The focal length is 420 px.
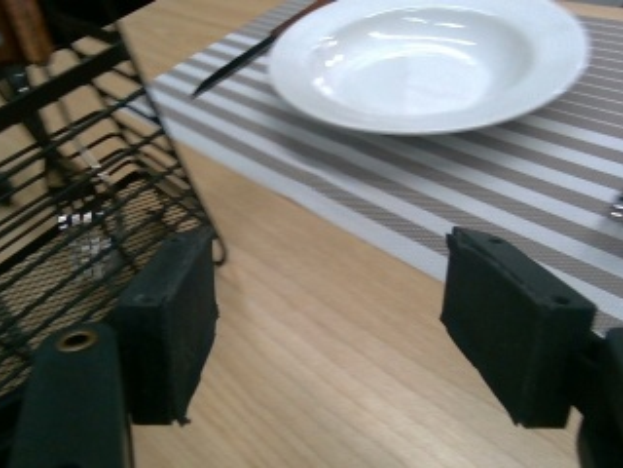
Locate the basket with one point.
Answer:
(28, 195)

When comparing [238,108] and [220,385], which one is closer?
[220,385]

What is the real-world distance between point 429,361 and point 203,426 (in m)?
0.100

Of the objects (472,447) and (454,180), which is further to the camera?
(454,180)

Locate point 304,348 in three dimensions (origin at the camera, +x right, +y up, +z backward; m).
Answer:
(-0.003, -0.052, -0.194)

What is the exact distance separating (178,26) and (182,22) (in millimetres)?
11

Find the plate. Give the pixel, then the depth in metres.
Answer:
(425,59), 0.332 metres

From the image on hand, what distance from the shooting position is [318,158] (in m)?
0.281

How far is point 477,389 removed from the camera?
6.82 inches

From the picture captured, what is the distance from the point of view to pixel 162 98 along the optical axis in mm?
366

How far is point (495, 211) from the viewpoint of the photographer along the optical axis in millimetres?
231

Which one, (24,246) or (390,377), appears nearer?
(390,377)

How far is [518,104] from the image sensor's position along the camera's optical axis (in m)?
0.247

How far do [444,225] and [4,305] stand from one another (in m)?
0.248

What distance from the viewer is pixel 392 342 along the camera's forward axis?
0.191m

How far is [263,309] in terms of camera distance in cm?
21.1

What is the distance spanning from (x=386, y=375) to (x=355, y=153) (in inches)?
5.89

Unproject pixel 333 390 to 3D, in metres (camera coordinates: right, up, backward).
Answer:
(0.009, -0.066, -0.180)

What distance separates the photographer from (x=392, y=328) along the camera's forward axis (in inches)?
7.68
